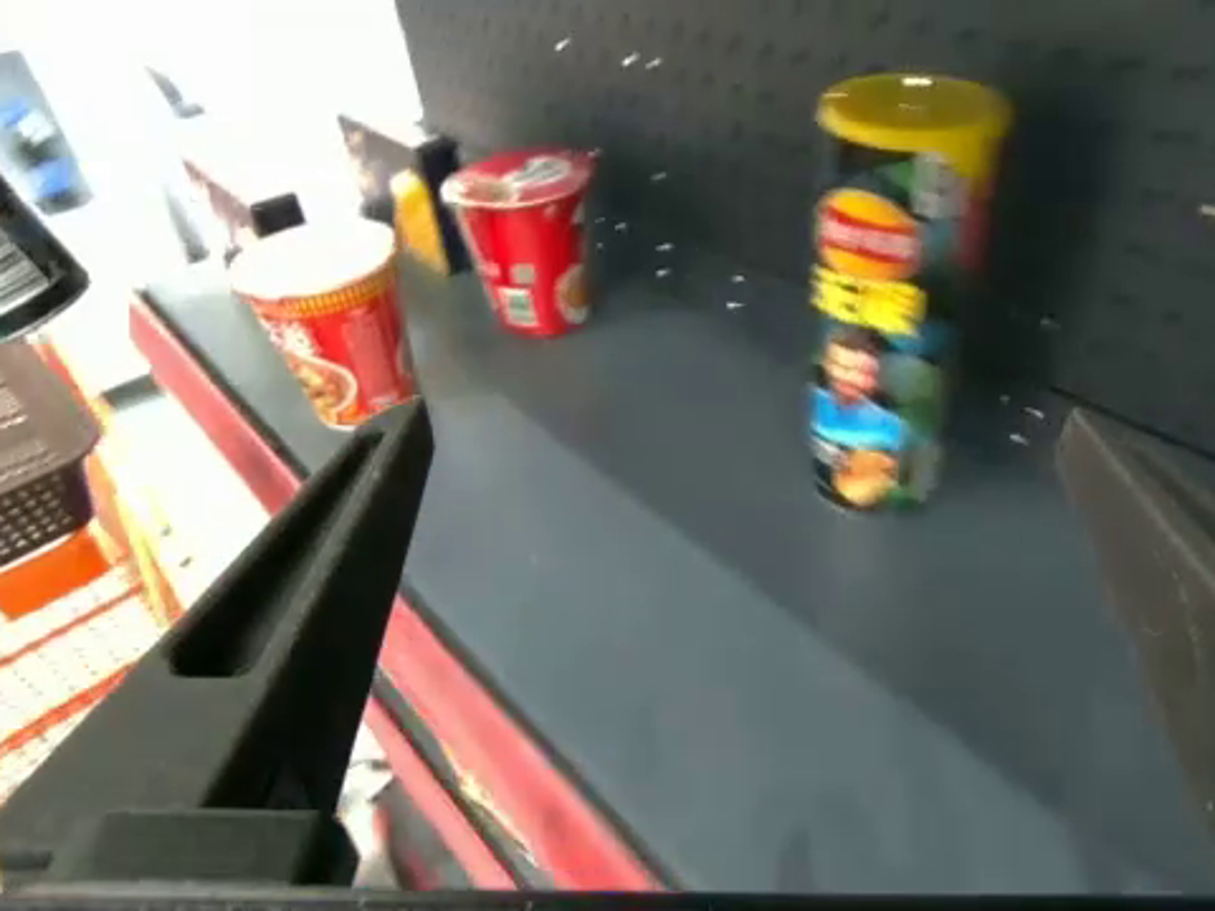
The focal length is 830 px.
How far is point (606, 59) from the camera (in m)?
0.576
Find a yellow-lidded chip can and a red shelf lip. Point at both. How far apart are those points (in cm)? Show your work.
Yellow-lidded chip can: pixel (912, 125), depth ≈ 32.2 cm
Red shelf lip: pixel (575, 843), depth ≈ 33.5 cm
Offset in the image plane ≈ 31.5 cm
Depth offset = 33.5 - 32.2 = 1.3 cm
Total distance = √(offset in the image plane² + depth offset²) = √(31.5² + 1.3²) = 31.5 cm
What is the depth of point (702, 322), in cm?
57.0
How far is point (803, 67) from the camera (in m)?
0.463
